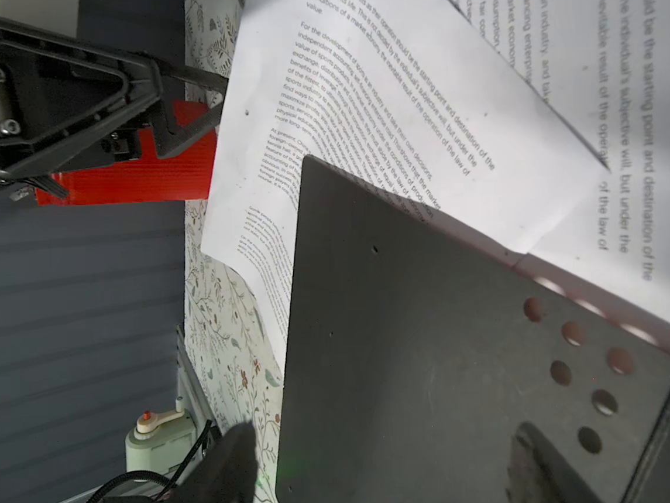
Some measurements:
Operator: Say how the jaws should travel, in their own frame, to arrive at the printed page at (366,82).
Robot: left: 0.7 cm, up: 5.4 cm, forward: 16.5 cm
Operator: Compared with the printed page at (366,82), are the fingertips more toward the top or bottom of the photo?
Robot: bottom
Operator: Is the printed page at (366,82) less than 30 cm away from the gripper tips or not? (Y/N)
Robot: Y
